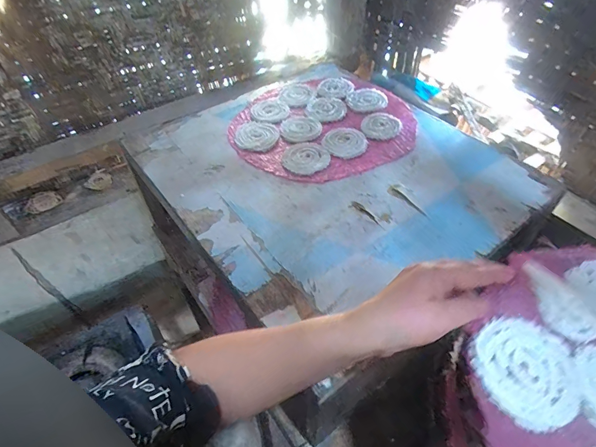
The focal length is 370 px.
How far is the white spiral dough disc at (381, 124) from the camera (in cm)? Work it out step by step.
Opposite edges: (360, 126), (402, 126)
Real size ≈ 8.1 cm
Apparent size = 402 - 360 = 42 px
Depth = focal length * real size / apparent size = 370 * 8.1 / 42 = 71.4 cm
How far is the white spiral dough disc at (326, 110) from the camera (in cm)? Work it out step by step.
Opposite edges: (305, 109), (347, 111)
Real size ≈ 8.6 cm
Apparent size = sqrt((347 - 305)^2 + (111 - 109)^2) = 42 px
Depth = focal length * real size / apparent size = 370 * 8.6 / 42 = 75.8 cm
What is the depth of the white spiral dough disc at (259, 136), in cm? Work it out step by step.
Opposite edges: (234, 136), (279, 136)
Real size ≈ 8.6 cm
Apparent size = 279 - 234 = 45 px
Depth = focal length * real size / apparent size = 370 * 8.6 / 45 = 70.7 cm
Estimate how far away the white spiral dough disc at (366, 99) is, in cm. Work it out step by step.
Opposite edges: (347, 105), (386, 95)
Real size ≈ 8.5 cm
Apparent size = sqrt((386 - 347)^2 + (105 - 95)^2) = 40 px
Depth = focal length * real size / apparent size = 370 * 8.5 / 40 = 78.6 cm
